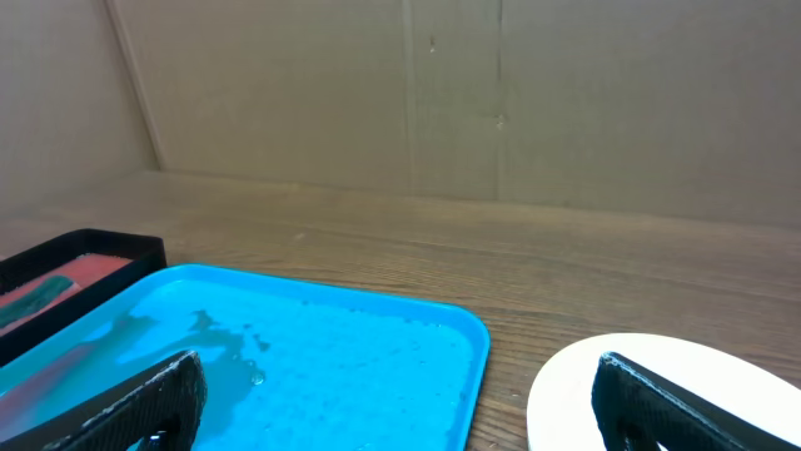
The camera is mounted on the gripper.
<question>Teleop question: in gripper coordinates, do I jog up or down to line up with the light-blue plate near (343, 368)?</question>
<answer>Move the gripper down.</answer>
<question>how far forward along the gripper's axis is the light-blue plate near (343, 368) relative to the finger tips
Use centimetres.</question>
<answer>The light-blue plate near (343, 368): 19 centimetres.</answer>
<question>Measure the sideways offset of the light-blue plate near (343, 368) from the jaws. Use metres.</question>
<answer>Around 0.05 metres to the left.</answer>
